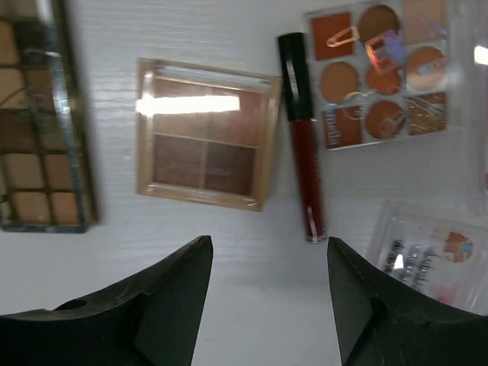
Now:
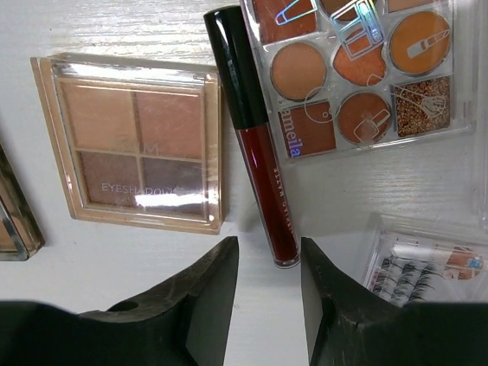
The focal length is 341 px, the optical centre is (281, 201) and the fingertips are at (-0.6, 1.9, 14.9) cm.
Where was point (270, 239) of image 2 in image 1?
[303, 217]
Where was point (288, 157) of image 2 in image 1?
[326, 146]
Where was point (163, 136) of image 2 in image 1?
[229, 125]
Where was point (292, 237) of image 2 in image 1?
[322, 216]
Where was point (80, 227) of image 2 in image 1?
[140, 203]
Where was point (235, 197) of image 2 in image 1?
[278, 180]
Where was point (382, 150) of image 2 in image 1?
[397, 145]
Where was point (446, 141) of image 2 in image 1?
[443, 139]
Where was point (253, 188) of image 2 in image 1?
[296, 171]
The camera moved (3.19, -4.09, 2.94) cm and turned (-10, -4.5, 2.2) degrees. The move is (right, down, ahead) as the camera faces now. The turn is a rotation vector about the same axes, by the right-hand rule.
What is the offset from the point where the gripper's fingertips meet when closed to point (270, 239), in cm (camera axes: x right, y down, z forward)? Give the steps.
In image 1: (303, 217)
Lens distortion: small
Without the rotation = (303, 217) rotated by (10, 4.5, -2.2) degrees = (330, 156)
Disparity in y = 156 − 239 = -83 px
Pixels from centre = 156 − 201 = -45 px
Depth = (focal length × move down − pixels from centre × move ahead) ÷ disparity = (341 × (-4.09) − (-45) × 2.94) ÷ (-83) = (-1394.69 − (-132.3)) ÷ (-83) = -1262.39 ÷ (-83) = 15.2 cm
Right of the camera = (x − centre x) × depth ÷ focal length = (270 − 281) × 15.2 ÷ 341 = -0.5 cm
Down from the camera = (y − centre y) × depth ÷ focal length = (239 − 201) × 15.2 ÷ 341 = 1.7 cm
From the fingertips = (right, down, depth) − fingertips = (-0.5, 1.7, 15.2) − (-0.6, 1.9, 14.9) = (0.1, -0.2, 0.3) cm
Is that point where the fingertips would close? yes
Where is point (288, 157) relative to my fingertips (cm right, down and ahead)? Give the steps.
In image 1: (326, 146)
Lens distortion: small
Without the rotation = (326, 146) rotated by (10, 4.5, -2.2) degrees = (353, 79)
Disparity in y = 79 − 157 = -78 px
Pixels from centre = 79 − 201 = -122 px
Depth = (focal length × move down − pixels from centre × move ahead) ÷ disparity = (341 × (-4.09) − (-122) × 2.94) ÷ (-78) = (-1394.69 − (-358.68)) ÷ (-78) = -1036.01 ÷ (-78) = 13.3 cm
Right of the camera = (x − centre x) × depth ÷ focal length = (288 − 281) × 13.3 ÷ 341 = 0.3 cm
Down from the camera = (y − centre y) × depth ÷ focal length = (157 − 201) × 13.3 ÷ 341 = -1.7 cm
From the fingertips = (right, down, depth) − fingertips = (0.3, -1.7, 13.3) − (-0.6, 1.9, 14.9) = (0.9, -3.6, -1.6) cm
Is that point where the fingertips would close? no
